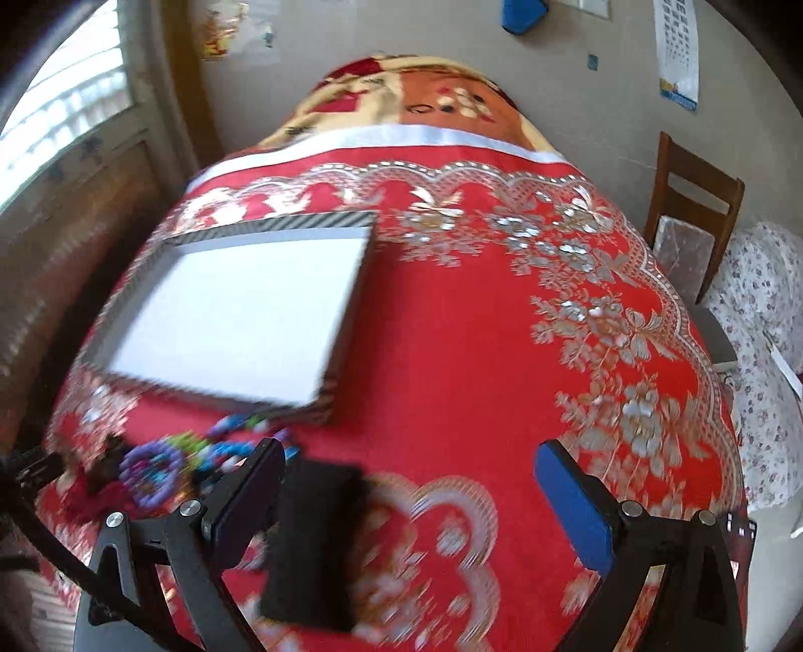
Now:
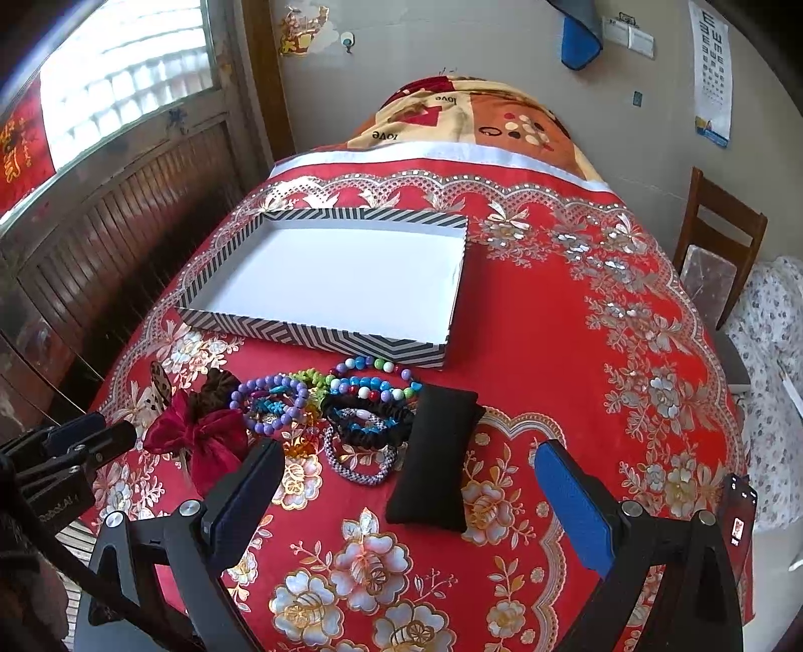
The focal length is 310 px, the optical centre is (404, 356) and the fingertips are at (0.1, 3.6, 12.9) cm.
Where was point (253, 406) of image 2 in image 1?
[137, 478]
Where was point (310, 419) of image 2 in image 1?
[188, 491]
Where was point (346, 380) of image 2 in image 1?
[218, 447]
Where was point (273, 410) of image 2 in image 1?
[156, 482]
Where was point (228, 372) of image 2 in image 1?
[123, 435]
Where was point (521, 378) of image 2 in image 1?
[432, 428]
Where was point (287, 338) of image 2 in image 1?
[168, 395]
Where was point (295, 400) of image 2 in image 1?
[172, 471]
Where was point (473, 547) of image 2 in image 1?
[370, 645]
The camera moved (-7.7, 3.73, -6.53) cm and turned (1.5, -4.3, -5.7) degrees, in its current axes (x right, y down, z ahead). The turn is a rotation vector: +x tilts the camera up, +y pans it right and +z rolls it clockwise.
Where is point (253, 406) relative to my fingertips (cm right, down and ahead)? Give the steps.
In image 1: (137, 478)
Lens distortion: too large to triangulate
Depth by eye ≈ 24.9 cm
Right of the camera ≈ -13.4 cm
Down from the camera ≈ 4.5 cm
Offset = (right, down, depth) - fingertips = (-13.4, 4.5, 24.9) - (0.1, 3.6, 12.9) = (-13.5, 0.9, 12.0) cm
Between the fingers? no
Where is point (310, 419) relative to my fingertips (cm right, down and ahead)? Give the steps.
In image 1: (188, 491)
Lens distortion: too large to triangulate
Depth by eye ≈ 24.5 cm
Right of the camera ≈ -7.7 cm
Down from the camera ≈ 5.2 cm
Offset = (right, down, depth) - fingertips = (-7.7, 5.2, 24.5) - (0.1, 3.6, 12.9) = (-7.8, 1.6, 11.6) cm
Between the fingers? no
